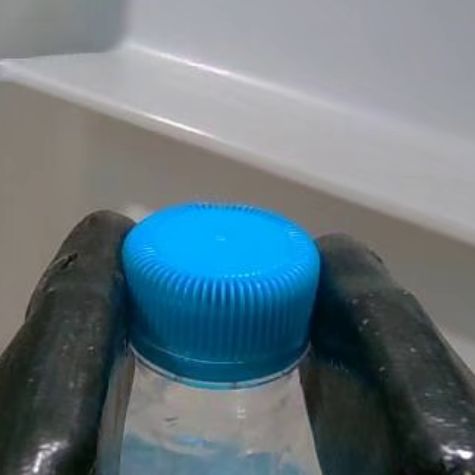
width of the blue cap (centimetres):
2.5
